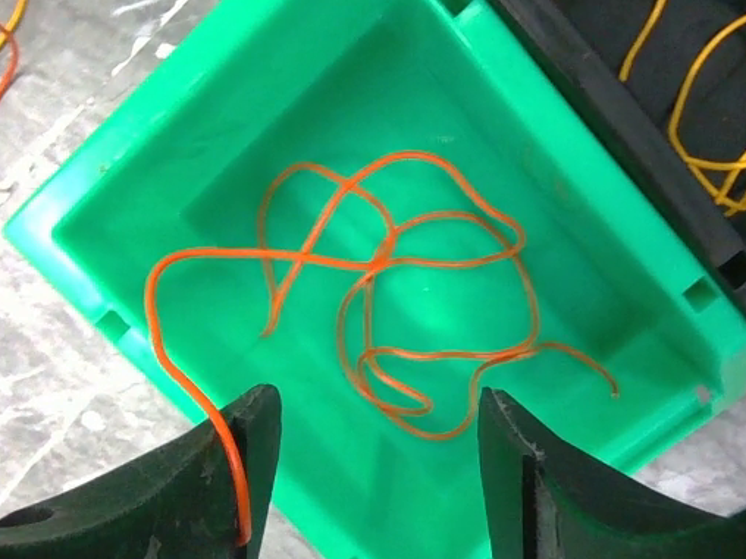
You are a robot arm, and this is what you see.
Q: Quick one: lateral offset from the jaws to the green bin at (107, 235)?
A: 7.4 cm left
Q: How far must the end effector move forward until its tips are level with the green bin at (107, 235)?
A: around 4.6 cm
